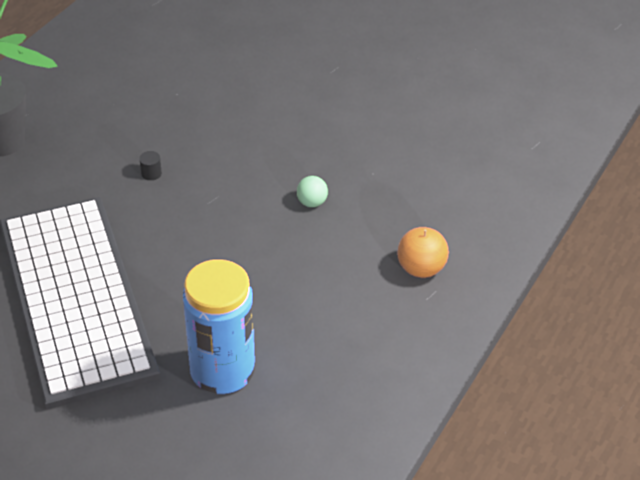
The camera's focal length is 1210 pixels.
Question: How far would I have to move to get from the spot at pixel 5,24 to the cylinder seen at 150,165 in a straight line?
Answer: ~1.85 metres

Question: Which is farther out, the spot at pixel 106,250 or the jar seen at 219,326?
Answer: The spot at pixel 106,250

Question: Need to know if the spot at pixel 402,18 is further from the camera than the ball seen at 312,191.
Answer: Yes

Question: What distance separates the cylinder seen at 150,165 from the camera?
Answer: ~1.58 metres

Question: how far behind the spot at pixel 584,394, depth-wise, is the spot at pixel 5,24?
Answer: ~0.82 metres

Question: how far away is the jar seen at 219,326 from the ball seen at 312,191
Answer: ~0.32 metres

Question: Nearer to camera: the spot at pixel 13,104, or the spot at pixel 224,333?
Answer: The spot at pixel 224,333

